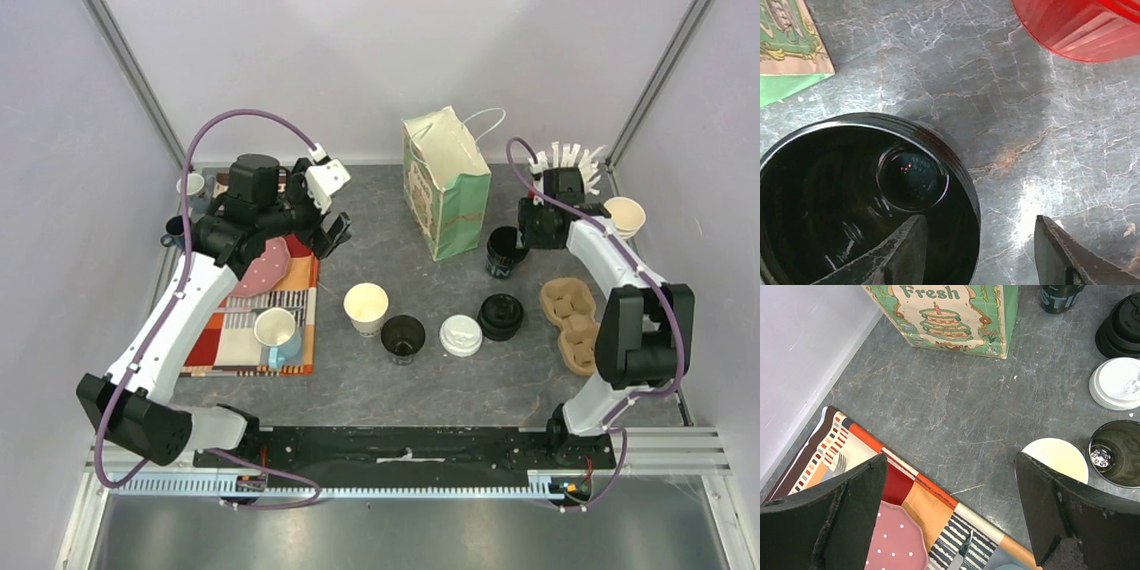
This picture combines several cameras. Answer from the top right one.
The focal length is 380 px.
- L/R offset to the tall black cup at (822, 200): Left: 2.9 inches.
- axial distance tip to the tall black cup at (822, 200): 1.0 inches.
